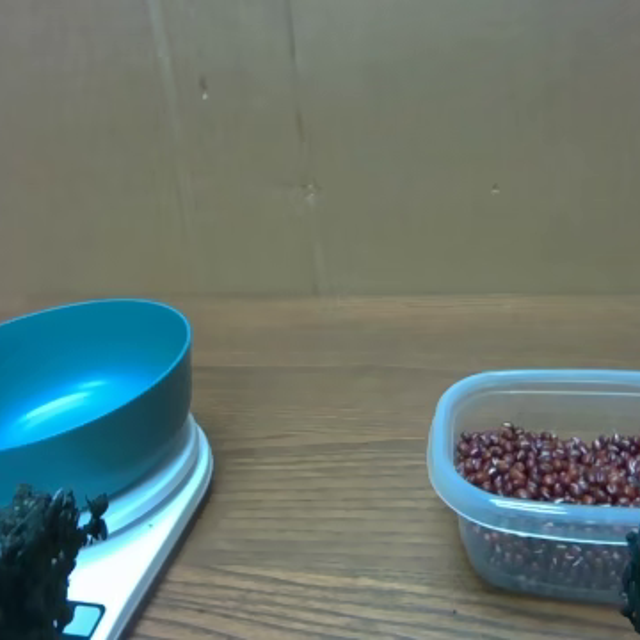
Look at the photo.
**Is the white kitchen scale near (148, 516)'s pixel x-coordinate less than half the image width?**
yes

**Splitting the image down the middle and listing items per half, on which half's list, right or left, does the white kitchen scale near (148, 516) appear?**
left

